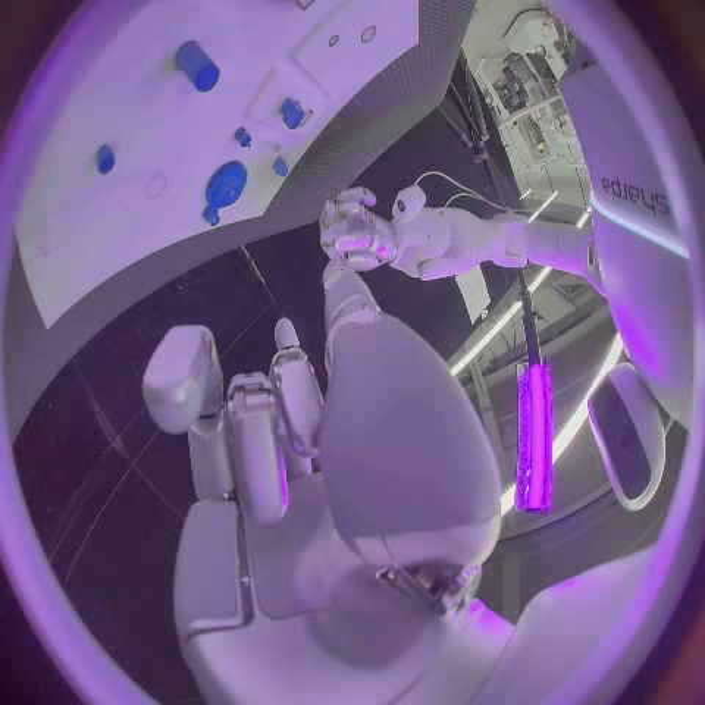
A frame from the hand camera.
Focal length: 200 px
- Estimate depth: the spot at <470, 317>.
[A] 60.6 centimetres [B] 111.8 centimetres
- [B]
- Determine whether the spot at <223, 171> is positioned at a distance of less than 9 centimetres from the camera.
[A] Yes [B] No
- [B]
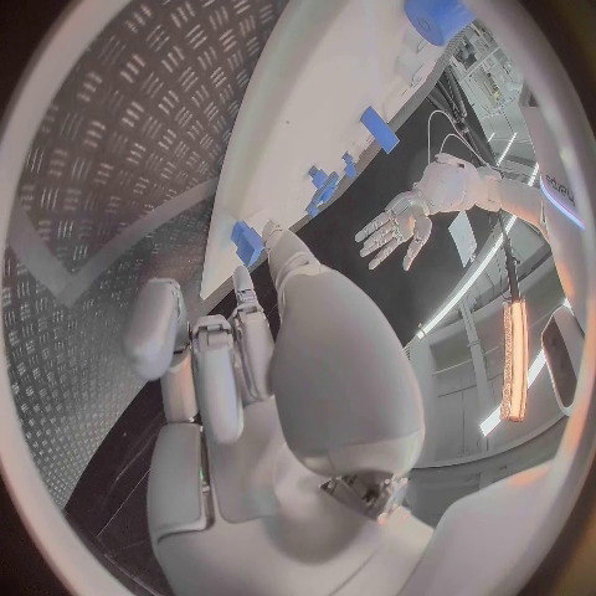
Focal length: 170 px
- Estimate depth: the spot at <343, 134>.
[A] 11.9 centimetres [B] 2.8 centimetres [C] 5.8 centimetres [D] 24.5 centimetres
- [A]
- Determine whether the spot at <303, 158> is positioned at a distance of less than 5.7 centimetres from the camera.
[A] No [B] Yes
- [A]
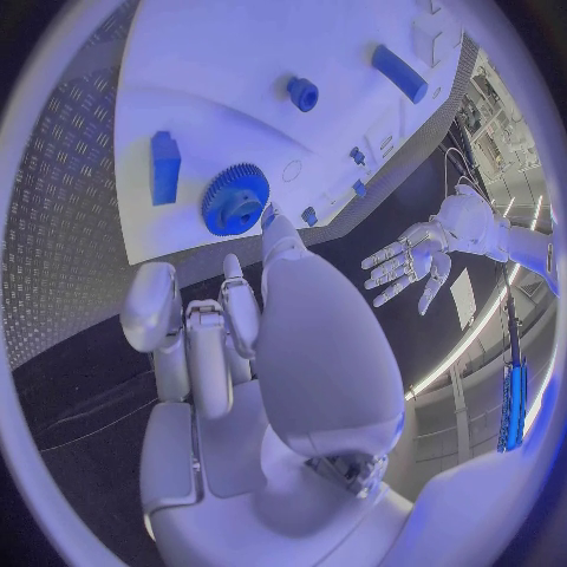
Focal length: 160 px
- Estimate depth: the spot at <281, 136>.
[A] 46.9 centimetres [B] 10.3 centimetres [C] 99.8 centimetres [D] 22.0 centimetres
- [B]
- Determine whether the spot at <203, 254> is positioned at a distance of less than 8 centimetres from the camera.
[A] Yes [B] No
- [B]
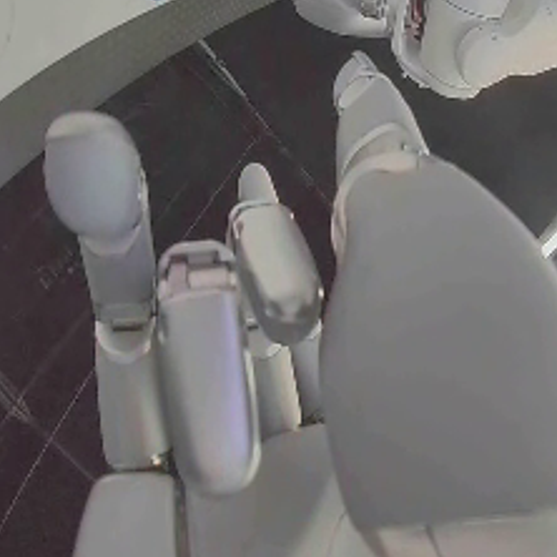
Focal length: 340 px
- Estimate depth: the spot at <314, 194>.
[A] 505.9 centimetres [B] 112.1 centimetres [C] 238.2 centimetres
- [B]
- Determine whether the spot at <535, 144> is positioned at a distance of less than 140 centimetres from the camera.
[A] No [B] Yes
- [B]
